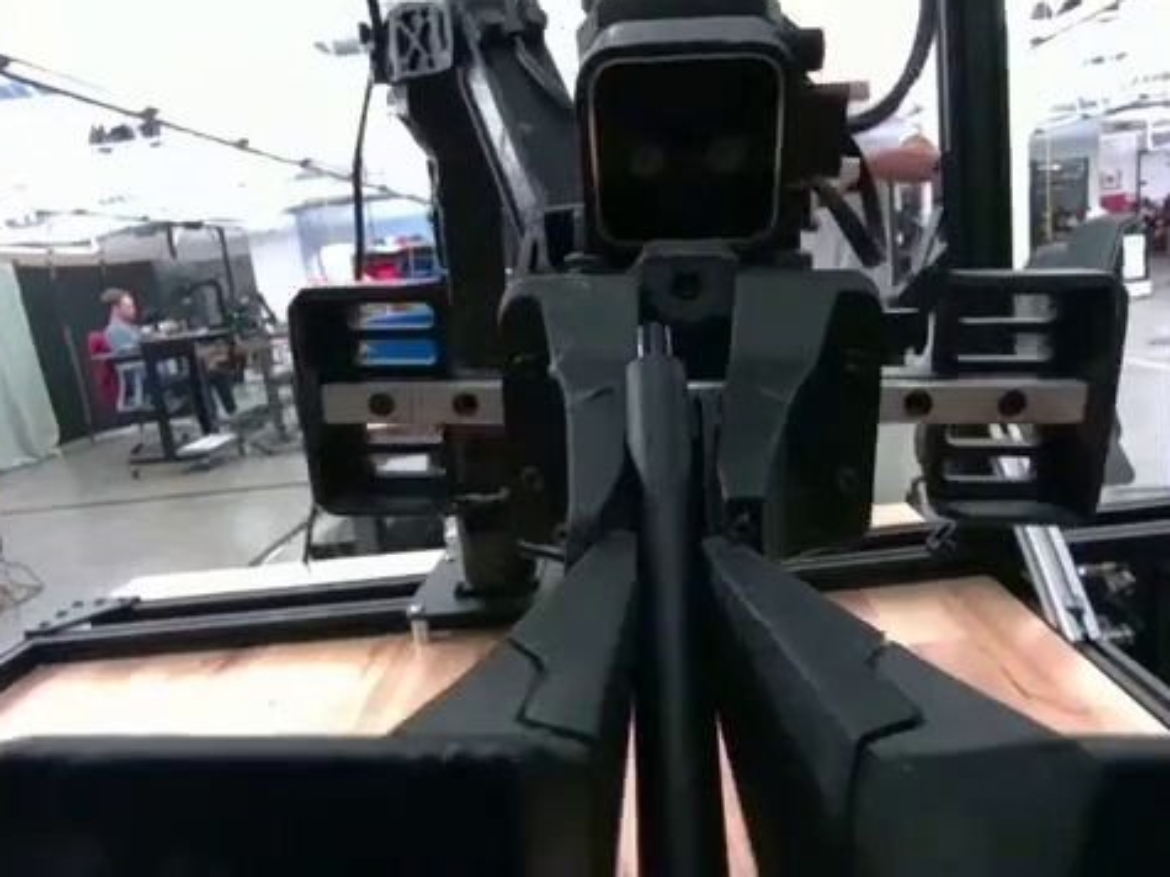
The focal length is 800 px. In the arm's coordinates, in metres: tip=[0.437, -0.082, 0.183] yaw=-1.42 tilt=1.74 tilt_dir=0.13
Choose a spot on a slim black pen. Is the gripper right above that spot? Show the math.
Slim black pen: at (671, 609)
Spot straight below the gripper: (682, 579)
Gap right in the image ≈ -0.003 m
Gap up in the image ≈ -0.012 m
Image right, in the arm's axes = (cos(yaw), sin(yaw)) = (cos(-1.42), sin(-1.42)) = (0.150, -0.989)
Image up, in the arm's axes = (-sin(yaw), cos(yaw)) = (0.989, 0.150)
Move = gap right · image right + gap up · image up = -0.003 · (0.150, -0.989) + (-0.012) · (0.989, 0.150) = (-0.012, 0.001) m
Target = tip + move = (0.437, -0.082) + (-0.012, 0.001) = (0.425, -0.081) m
Length of the move = √((-0.012)² + 0.001²) = 0.012 m
Lined up (within 0.02 m)? 0.012 < 0.02, so yes
